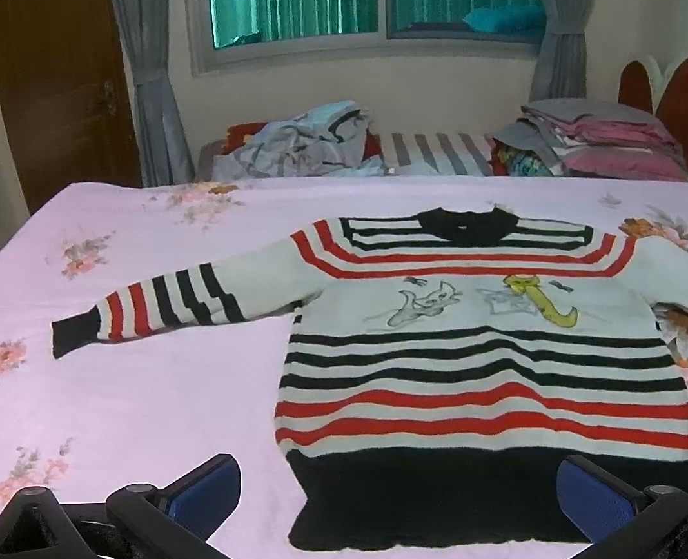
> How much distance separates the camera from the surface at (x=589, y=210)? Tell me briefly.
The camera is 76 cm from the surface at (x=589, y=210).
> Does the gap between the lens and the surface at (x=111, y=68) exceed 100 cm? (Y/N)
Y
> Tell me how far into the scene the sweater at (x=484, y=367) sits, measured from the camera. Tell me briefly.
The depth is 45 cm.
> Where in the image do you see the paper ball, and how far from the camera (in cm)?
I don't see a paper ball.
